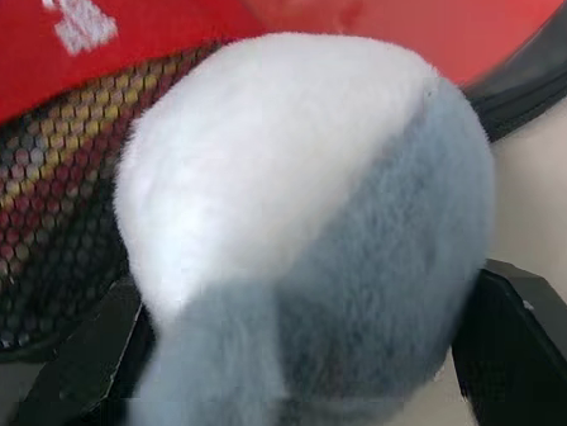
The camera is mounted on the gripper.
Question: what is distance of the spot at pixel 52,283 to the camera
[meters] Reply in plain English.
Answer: Maybe 0.133 metres.

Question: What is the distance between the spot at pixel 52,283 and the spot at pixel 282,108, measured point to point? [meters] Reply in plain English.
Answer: It comes to 0.095 metres.

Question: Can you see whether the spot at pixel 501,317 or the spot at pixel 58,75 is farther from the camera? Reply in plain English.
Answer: The spot at pixel 58,75 sits farther back.

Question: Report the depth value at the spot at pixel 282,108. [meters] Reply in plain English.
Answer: Around 0.071 metres.

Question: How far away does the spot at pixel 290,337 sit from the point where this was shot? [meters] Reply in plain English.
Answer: Its depth is about 0.062 metres.

